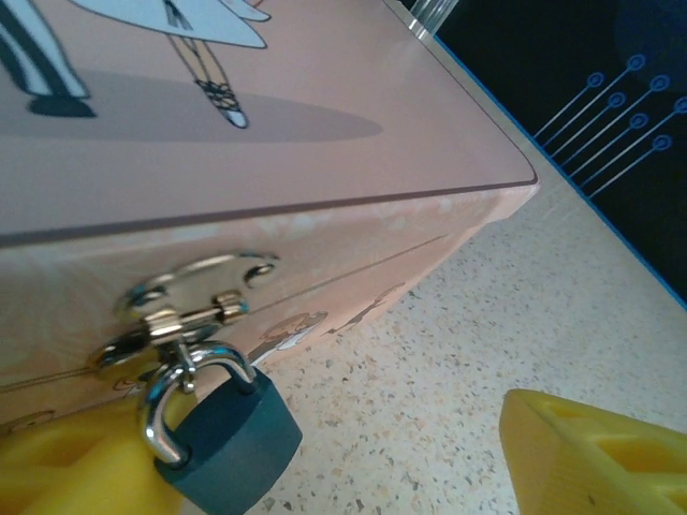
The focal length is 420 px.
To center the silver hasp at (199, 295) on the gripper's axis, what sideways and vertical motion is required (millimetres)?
22mm to the left, then 40mm up
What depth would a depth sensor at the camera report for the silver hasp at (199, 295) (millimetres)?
~61mm
